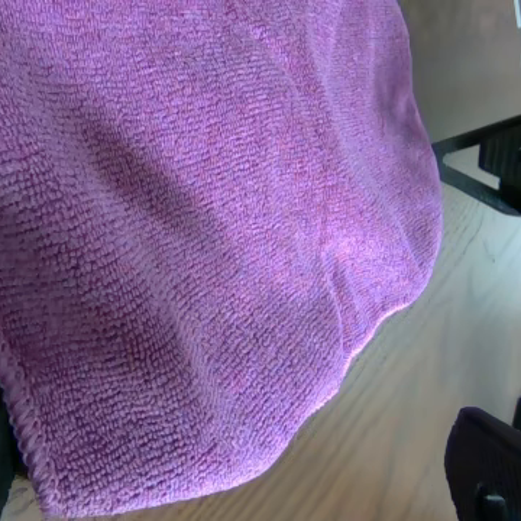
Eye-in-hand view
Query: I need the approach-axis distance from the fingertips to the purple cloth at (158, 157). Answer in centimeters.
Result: 5.8 centimeters
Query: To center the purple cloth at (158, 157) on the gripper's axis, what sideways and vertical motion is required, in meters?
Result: left: 0.018 meters, up: 0.041 meters
